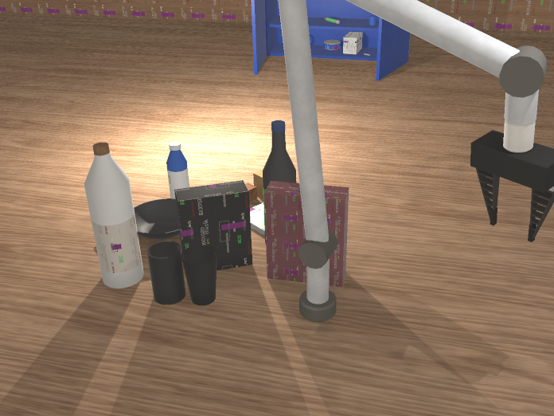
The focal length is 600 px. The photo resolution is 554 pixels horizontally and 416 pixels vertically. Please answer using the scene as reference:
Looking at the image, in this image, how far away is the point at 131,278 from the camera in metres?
1.299

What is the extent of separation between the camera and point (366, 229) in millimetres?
1490

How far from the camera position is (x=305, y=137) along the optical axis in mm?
1022

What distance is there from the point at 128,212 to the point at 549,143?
138.8 centimetres

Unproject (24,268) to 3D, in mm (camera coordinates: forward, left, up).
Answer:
(1374, 568, -137)

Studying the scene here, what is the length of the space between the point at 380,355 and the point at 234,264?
1.333 feet

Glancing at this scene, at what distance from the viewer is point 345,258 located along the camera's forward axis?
1.286m

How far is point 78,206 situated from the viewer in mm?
1629

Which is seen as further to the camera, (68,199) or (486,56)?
(68,199)

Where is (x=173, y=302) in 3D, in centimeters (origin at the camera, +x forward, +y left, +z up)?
(124.4, 21.2, -19.3)

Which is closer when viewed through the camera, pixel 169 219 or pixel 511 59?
pixel 511 59

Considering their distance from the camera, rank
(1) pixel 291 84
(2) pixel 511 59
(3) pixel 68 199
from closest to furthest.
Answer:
1. (2) pixel 511 59
2. (1) pixel 291 84
3. (3) pixel 68 199

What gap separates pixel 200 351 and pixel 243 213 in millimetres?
317

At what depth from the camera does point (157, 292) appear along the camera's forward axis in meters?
1.236

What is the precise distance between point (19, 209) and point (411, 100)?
57.75 inches

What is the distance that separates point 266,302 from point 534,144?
2.008 ft

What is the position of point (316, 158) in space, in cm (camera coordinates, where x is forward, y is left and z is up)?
(104.3, -6.8, 8.6)

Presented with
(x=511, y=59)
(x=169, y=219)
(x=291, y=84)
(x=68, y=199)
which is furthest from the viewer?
(x=68, y=199)

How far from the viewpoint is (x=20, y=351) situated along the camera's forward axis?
44.64 inches

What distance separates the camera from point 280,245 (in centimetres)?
126.7

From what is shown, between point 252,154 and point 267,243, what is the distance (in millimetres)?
687

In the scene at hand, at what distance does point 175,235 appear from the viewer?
1441mm

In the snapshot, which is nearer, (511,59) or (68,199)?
(511,59)
